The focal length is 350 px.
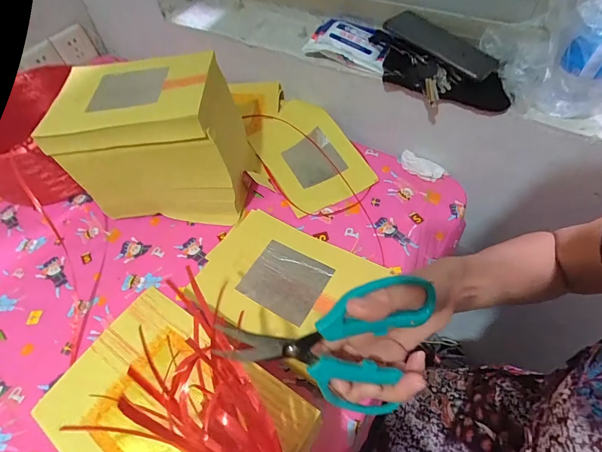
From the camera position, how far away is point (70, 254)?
0.572 metres

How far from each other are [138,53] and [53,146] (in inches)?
22.54

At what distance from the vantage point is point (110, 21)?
88.1 cm

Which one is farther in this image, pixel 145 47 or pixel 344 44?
pixel 145 47

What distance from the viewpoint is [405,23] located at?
1.790 feet

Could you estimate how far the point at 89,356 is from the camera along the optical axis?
367 mm

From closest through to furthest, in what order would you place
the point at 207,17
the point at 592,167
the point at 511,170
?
the point at 592,167 < the point at 511,170 < the point at 207,17

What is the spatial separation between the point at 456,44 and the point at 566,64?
0.183 metres

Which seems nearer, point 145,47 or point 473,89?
point 473,89

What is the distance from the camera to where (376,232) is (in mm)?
543

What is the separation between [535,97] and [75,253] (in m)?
0.722

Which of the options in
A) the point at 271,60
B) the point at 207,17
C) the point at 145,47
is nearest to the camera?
the point at 271,60

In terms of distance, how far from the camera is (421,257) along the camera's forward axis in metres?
0.513

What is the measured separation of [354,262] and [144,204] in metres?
0.341

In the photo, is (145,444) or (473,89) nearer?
(145,444)

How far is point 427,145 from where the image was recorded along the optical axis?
1.902 ft

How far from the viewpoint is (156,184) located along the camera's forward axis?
0.520 m

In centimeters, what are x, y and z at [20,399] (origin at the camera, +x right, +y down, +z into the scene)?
(-35.8, 22.2, 44.6)

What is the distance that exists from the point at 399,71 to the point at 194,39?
1.609 feet

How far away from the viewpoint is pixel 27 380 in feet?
1.512

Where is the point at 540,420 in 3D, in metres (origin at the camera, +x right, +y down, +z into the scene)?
(0.203, 0.165, 0.296)

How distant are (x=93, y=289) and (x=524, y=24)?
726mm

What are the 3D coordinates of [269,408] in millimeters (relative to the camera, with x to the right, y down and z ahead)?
(-29, 170, 326)
